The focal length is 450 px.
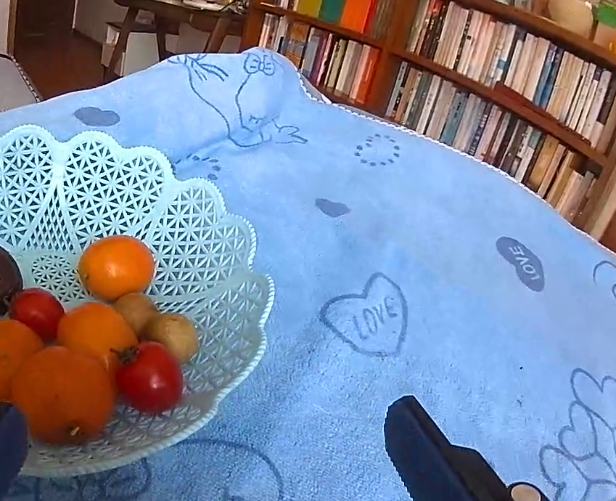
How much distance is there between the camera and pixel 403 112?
4.863ft

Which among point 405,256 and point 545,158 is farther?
point 545,158

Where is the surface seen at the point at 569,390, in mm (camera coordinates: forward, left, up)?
(292, -210, -101)

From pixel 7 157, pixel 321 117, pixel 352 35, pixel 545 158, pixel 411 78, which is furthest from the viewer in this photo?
pixel 352 35

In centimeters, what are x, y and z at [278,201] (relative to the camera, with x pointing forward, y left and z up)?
(36.1, 2.4, 4.0)

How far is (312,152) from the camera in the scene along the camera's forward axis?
473mm

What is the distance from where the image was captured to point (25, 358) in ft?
0.481

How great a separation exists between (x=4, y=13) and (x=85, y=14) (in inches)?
71.05

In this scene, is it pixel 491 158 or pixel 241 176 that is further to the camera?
pixel 491 158

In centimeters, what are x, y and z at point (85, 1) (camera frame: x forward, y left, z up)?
(401.6, 231.2, 288.7)

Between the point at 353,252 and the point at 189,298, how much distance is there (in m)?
0.146

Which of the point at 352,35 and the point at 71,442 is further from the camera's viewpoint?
the point at 352,35

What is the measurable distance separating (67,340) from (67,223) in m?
0.108

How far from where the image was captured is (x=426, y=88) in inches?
55.17

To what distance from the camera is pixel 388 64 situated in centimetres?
145.1

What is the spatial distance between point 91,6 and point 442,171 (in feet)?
16.002

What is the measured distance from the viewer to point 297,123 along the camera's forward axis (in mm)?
520

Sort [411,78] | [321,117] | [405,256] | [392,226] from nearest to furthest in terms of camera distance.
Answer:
[405,256], [392,226], [321,117], [411,78]

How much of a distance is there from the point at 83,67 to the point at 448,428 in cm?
374.6

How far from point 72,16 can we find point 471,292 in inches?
223.96

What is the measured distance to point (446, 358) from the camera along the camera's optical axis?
0.925 feet

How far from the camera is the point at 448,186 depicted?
49.9 centimetres

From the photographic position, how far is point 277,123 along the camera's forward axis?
0.493 m
